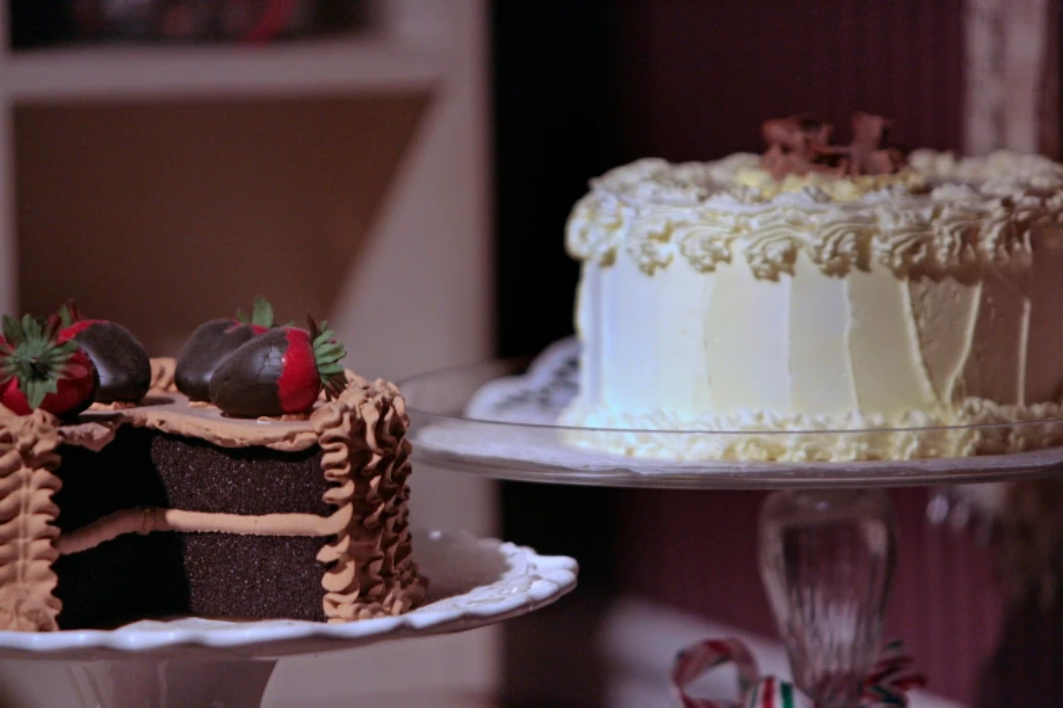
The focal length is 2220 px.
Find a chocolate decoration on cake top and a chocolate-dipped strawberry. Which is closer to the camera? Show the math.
Chocolate decoration on cake top: at (822, 153), depth ≈ 101.3 cm
Chocolate-dipped strawberry: at (280, 372), depth ≈ 75.4 cm
Comparison: 75.4 < 101.3
Closer: chocolate-dipped strawberry
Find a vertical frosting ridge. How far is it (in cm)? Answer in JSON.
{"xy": [369, 502], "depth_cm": 76.6}
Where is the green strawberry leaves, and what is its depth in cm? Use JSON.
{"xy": [327, 357], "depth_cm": 76.7}
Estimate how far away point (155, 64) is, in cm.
106.0
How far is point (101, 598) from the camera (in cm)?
77.0
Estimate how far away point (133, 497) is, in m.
0.785
